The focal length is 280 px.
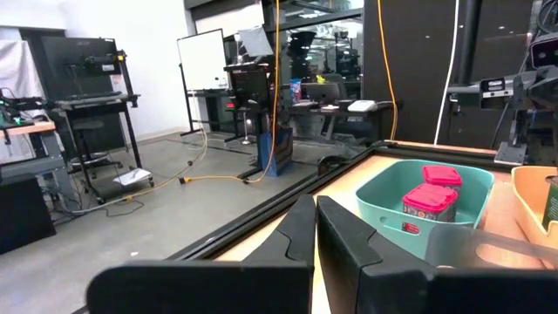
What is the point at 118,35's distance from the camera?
176.71 inches

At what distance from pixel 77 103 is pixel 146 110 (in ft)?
7.312

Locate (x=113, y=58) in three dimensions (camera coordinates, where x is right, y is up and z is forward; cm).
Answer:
(-166.0, 99.8, 276.6)

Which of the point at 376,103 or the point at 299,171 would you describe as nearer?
the point at 376,103

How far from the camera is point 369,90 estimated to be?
3.085 meters

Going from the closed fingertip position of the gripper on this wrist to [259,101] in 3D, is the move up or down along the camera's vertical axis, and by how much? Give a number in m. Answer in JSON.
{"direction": "up", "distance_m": 0.577}

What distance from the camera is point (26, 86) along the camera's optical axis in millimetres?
3495

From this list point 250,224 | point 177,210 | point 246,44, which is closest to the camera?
point 250,224

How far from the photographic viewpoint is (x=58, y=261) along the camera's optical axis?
201.2cm

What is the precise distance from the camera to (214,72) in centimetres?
433.6

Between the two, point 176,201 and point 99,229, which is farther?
point 176,201

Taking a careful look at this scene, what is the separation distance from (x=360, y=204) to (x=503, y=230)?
22.5cm

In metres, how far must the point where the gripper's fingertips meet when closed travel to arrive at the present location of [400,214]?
0.280

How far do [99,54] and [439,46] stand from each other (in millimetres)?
3140

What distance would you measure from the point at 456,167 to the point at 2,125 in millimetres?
3179

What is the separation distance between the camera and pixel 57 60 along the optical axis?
2474 mm

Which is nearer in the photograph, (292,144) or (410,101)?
(410,101)

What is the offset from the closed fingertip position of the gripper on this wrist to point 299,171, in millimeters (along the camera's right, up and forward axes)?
(199, -117, 3204)

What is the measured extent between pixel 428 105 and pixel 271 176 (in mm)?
1750

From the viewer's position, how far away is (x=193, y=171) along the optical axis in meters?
3.664

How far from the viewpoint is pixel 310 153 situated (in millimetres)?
3637

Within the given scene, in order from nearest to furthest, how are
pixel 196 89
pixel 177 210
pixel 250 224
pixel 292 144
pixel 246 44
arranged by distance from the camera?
pixel 250 224
pixel 177 210
pixel 246 44
pixel 292 144
pixel 196 89

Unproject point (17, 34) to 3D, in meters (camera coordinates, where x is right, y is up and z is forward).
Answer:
(-3.523, 1.673, 3.743)

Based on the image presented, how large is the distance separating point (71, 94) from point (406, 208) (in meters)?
3.554

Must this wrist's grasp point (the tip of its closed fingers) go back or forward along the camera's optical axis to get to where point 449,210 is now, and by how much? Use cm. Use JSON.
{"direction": "forward", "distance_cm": 23.2}

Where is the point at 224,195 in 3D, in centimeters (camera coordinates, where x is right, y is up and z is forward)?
(-57.8, -36.4, 286.0)

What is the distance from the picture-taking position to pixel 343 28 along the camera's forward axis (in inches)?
139.14
